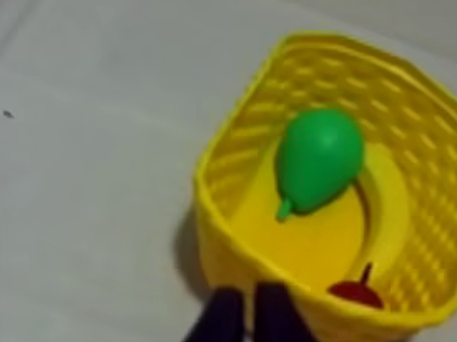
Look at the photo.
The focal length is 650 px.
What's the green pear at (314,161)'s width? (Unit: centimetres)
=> I'd say 6.4 centimetres.
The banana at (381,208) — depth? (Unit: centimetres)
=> Somewhere near 48.1 centimetres.
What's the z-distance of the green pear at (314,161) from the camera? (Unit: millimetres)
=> It's roughly 467 millimetres from the lens.
